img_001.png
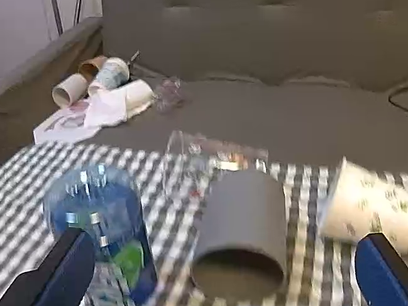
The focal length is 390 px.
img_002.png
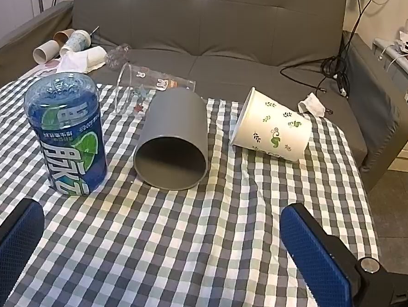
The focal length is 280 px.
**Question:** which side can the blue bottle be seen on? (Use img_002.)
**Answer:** left

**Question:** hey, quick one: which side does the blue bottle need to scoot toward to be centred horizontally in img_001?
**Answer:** right

